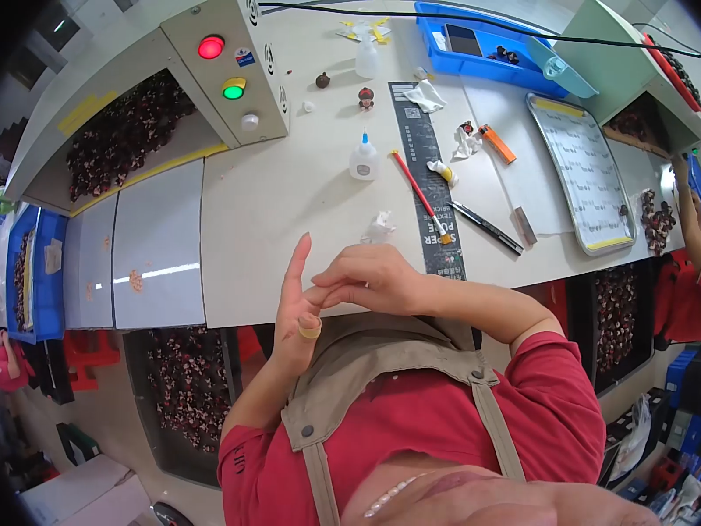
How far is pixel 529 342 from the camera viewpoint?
269 mm

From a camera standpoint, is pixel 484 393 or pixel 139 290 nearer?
pixel 484 393

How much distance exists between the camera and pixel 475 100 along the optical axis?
16.12 inches

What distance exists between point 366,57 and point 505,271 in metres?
0.43

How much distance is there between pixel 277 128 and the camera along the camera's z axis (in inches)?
14.95

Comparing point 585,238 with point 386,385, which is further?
point 585,238

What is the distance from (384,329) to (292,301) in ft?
0.88

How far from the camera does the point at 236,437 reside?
0.27m

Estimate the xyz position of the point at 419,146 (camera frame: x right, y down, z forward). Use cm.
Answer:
(11.0, -18.9, 39.8)

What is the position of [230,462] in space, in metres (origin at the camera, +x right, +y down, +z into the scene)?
(-0.149, 0.236, 0.235)

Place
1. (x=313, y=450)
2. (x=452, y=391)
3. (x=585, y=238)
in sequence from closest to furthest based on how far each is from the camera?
1. (x=313, y=450)
2. (x=452, y=391)
3. (x=585, y=238)

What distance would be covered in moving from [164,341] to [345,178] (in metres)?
0.71

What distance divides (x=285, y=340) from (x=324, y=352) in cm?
21.6

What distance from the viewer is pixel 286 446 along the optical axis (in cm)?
21.9

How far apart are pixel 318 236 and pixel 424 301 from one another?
18.2 centimetres

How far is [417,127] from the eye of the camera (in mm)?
404

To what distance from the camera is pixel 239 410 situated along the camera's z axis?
0.996ft

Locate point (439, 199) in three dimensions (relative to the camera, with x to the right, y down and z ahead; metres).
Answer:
(0.134, -0.097, 0.385)

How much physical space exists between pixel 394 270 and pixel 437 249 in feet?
0.49

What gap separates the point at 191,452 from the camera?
59.5 cm

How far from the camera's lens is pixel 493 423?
0.18m

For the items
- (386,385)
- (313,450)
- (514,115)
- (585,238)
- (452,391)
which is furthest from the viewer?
(514,115)
